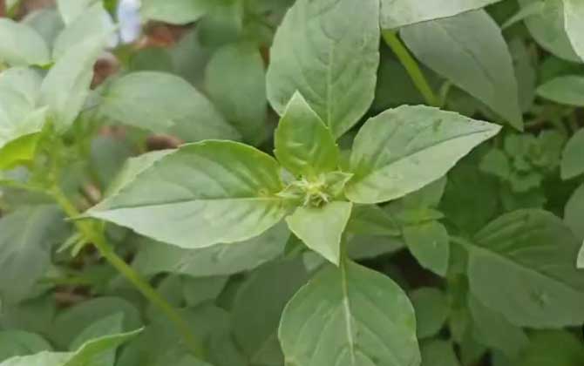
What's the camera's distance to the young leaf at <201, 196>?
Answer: 33.0cm
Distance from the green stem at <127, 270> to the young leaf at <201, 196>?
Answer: 6.2cm
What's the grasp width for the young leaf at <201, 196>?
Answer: 2.2cm
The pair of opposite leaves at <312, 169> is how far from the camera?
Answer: 34.5cm
